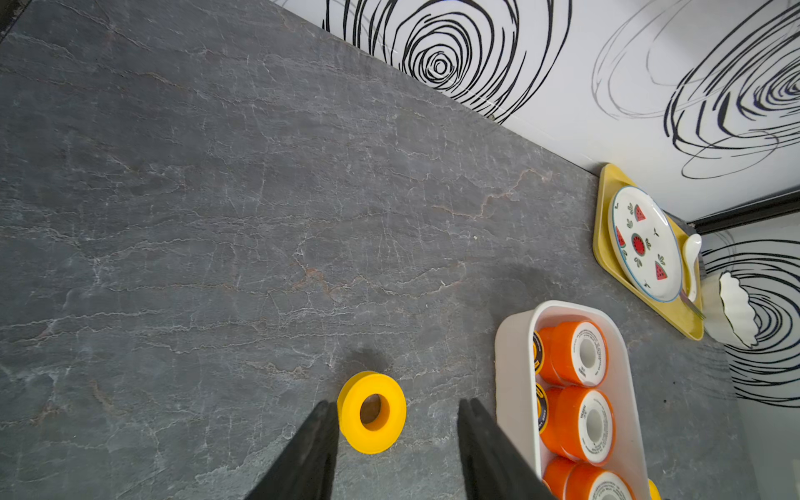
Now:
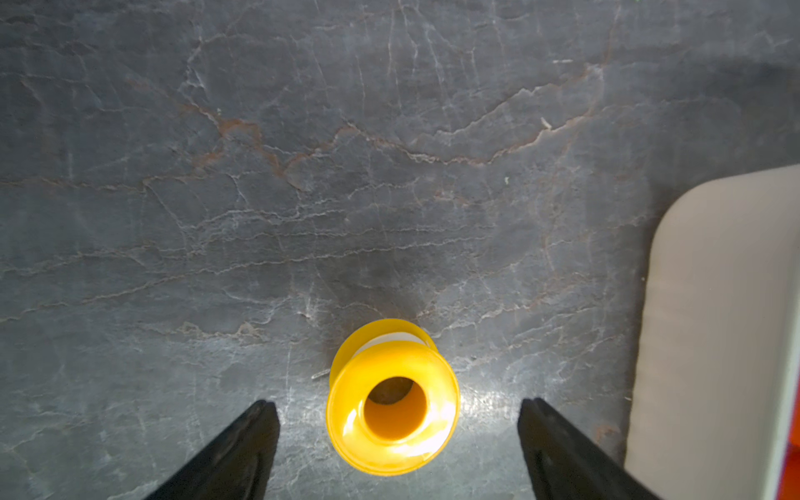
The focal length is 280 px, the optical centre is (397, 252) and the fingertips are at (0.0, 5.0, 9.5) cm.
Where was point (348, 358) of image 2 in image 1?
[353, 383]
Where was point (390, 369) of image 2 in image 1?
[374, 389]
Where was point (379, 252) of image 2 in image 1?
[368, 335]
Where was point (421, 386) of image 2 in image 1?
[388, 400]
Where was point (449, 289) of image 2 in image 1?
[400, 357]
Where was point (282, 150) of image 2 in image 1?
[330, 283]
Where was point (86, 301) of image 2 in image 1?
[224, 346]
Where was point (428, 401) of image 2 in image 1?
[391, 409]
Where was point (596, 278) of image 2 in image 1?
[471, 358]
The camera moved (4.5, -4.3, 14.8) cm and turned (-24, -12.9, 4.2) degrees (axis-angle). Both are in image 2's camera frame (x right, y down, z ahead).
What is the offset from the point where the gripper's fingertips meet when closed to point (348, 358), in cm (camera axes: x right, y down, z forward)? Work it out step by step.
In image 1: (353, 383)
Lens distortion: small
With the camera's turn undone = (353, 383) rotated by (24, 12.9, -4.2) degrees = (423, 257)
Disparity in y = 257 - 358 = -101 px
Pixels from centre = 257 - 252 = 5 px
Depth = (focal length · move down - pixels from centre · move ahead) / disparity = (280 · (-4.3) - 5 · 14.8) / (-101) = (-1204 - 74) / (-101) = -1278 / (-101) = 12.7 cm
Right of the camera ≈ -2.2 cm
Down from the camera ≈ 4.5 cm
Offset = (right, down, depth) - fingertips = (-2.2, 4.5, 12.7) - (0.0, 5.0, 9.5) = (-2.2, -0.5, 3.2) cm
Is that point where the fingertips would close? no
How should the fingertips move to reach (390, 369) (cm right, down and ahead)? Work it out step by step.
In image 1: (374, 389)
Lens distortion: small
With the camera's turn undone = (374, 389) rotated by (24, 12.9, -4.2) degrees = (442, 261)
Disparity in y = 261 - 369 = -108 px
Pixels from centre = 261 - 252 = 9 px
Depth = (focal length · move down - pixels from centre · move ahead) / disparity = (280 · (-4.3) - 9 · 14.8) / (-108) = (-1204 - 133.2) / (-108) = -1337.2 / (-108) = 12.4 cm
Right of the camera ≈ -0.3 cm
Down from the camera ≈ 4.8 cm
Offset = (right, down, depth) - fingertips = (-0.3, 4.8, 12.4) - (0.0, 5.0, 9.5) = (-0.3, -0.2, 2.9) cm
Is that point where the fingertips would close? no
